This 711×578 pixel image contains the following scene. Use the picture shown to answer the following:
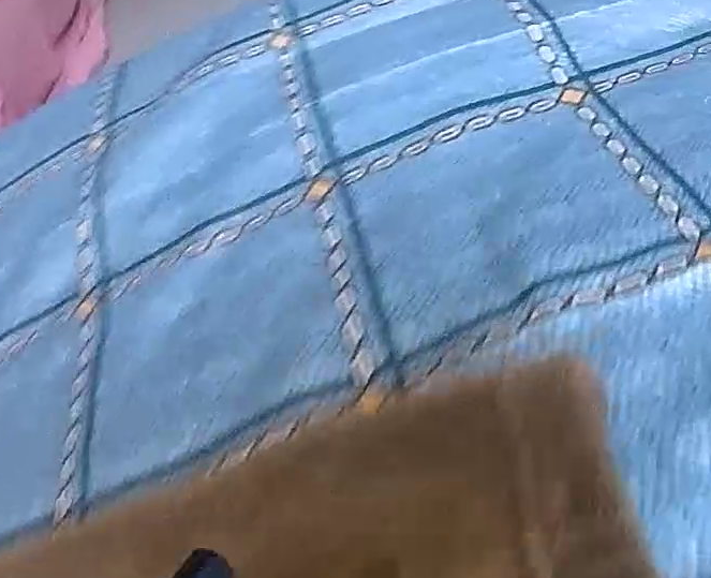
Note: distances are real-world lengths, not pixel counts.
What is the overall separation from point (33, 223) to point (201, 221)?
0.424ft

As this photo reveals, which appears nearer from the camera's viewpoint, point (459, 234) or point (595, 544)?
point (595, 544)

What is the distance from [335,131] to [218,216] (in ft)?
0.239

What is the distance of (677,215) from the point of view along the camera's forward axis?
0.235 meters

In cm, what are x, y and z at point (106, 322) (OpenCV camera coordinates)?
(-12.2, 1.3, 30.5)

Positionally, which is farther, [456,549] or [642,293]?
[642,293]

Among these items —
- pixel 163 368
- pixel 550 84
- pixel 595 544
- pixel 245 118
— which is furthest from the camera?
pixel 245 118

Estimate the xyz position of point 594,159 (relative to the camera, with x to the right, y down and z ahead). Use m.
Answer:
(0.101, -0.058, 0.271)

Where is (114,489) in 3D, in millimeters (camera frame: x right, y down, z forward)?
(-96, 74, 237)

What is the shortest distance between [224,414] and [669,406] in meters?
0.158

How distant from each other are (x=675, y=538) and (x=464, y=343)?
0.099 meters

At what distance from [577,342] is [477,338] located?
35mm

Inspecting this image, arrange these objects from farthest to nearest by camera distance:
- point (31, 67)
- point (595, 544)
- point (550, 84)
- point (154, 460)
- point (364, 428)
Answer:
point (31, 67) → point (550, 84) → point (154, 460) → point (364, 428) → point (595, 544)

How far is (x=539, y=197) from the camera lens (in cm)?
26.5

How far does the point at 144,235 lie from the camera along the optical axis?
0.336 m

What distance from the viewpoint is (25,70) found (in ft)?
3.189

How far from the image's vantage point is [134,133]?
389 millimetres

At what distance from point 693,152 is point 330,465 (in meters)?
0.200

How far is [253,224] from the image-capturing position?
314 millimetres

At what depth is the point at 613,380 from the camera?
0.197m

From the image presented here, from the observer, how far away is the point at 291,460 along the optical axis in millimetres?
199

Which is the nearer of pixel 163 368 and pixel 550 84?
pixel 163 368

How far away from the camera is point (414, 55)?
1.162 feet
